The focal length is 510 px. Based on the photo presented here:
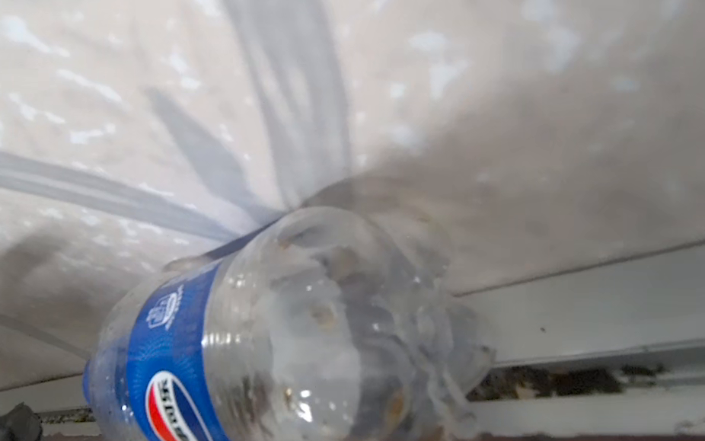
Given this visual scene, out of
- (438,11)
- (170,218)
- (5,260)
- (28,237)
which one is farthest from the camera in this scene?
(5,260)

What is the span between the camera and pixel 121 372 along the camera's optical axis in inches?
5.68

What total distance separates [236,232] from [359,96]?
0.236 feet

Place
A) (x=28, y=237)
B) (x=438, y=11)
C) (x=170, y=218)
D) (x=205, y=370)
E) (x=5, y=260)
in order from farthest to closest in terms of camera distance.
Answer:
(x=5, y=260) → (x=28, y=237) → (x=170, y=218) → (x=205, y=370) → (x=438, y=11)

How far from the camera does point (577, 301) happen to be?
0.140m

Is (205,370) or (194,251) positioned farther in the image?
(194,251)

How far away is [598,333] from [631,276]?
1.6 cm

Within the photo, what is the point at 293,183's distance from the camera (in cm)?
13.6

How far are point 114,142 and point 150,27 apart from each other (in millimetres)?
44

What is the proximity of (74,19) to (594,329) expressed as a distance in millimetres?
131

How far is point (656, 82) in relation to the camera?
0.100 meters

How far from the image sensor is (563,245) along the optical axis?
0.147 m

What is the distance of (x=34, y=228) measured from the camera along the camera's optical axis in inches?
6.84

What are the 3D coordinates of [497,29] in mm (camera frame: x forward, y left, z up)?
(92, -24, 31)

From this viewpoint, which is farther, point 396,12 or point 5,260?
point 5,260

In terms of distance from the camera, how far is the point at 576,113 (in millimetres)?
108

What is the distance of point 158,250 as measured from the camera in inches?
7.04

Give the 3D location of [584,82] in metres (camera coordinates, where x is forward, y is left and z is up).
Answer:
(0.101, -0.041, 0.024)

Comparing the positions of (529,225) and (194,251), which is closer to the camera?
(529,225)

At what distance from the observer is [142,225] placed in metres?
0.164

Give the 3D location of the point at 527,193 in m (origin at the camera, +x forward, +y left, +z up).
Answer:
(0.130, -0.040, 0.007)

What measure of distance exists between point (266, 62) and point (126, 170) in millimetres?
61

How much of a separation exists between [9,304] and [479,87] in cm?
25.8
